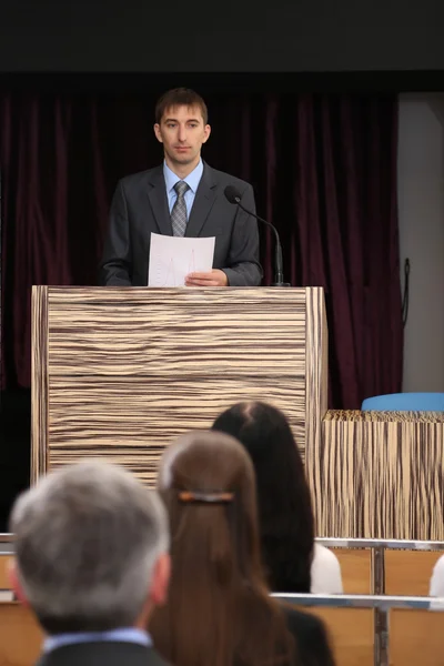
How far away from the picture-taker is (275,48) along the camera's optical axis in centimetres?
995

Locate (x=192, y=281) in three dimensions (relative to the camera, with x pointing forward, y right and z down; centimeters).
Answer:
(592, -8, -13)

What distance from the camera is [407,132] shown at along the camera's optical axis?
40.9 feet

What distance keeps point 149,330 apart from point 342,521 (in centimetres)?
68

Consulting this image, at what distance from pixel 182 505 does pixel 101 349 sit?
342cm

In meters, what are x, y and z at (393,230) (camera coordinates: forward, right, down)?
(12.26, 0.91, -0.55)

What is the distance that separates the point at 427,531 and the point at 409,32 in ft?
14.7

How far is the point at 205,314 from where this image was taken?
579 cm

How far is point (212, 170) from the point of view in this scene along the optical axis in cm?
710

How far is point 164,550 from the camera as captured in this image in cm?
182

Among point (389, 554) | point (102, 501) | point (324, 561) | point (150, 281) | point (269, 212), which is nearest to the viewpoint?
point (102, 501)

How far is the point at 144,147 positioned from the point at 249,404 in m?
9.05

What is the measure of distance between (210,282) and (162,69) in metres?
4.17

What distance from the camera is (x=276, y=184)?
12.2 m

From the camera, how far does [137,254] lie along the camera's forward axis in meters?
6.87

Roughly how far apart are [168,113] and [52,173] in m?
5.52

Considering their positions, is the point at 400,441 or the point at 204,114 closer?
the point at 400,441

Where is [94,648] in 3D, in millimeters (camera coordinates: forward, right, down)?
(1739, -96, 239)

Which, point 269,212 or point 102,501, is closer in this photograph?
point 102,501

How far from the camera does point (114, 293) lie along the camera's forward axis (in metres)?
5.79

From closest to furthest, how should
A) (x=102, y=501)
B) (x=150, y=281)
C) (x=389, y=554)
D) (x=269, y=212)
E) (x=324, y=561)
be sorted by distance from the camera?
(x=102, y=501), (x=324, y=561), (x=389, y=554), (x=150, y=281), (x=269, y=212)

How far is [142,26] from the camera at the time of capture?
9.99m

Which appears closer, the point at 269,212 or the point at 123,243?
the point at 123,243
